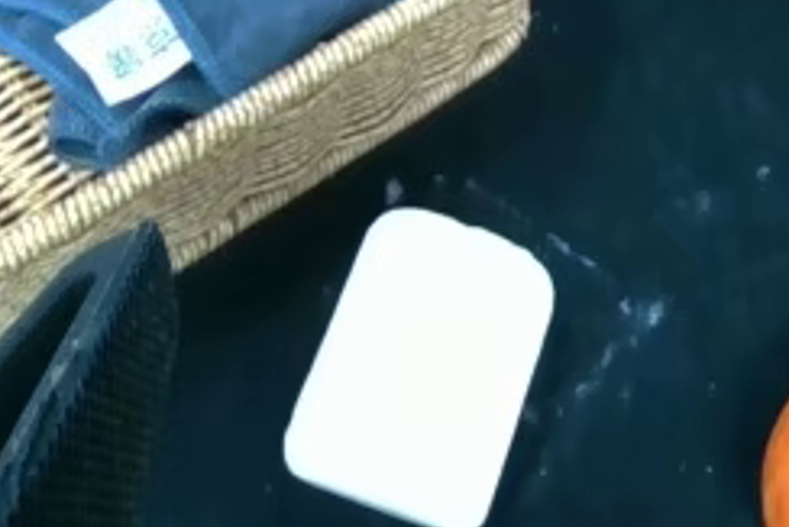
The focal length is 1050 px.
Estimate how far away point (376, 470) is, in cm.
28.3
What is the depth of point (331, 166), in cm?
32.8
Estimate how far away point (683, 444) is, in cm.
31.8
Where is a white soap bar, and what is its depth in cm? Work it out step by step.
Position in the image: (434, 341)
Edges: (375, 505), (475, 232)
Apparent size = sqrt((475 - 375)^2 + (505 - 232)^2) = 291 px
Actual size: about 8.3 cm
Depth = focal length * actual size / apparent size = 1050 * 8.3 / 291 = 29.9 cm
